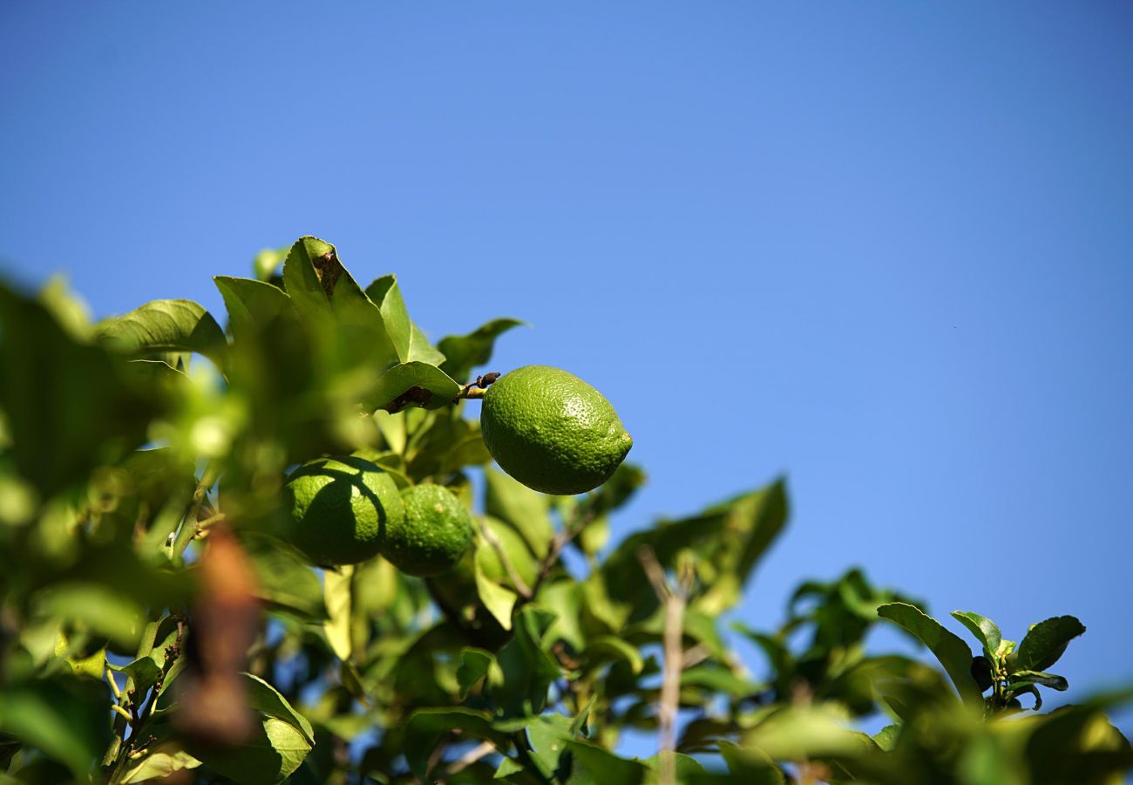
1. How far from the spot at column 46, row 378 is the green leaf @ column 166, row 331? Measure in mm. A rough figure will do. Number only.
216
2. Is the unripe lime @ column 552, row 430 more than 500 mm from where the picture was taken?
yes
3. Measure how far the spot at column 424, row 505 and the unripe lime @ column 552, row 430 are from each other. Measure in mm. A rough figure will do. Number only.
90
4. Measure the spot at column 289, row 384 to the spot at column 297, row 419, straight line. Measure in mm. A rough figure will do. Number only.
10
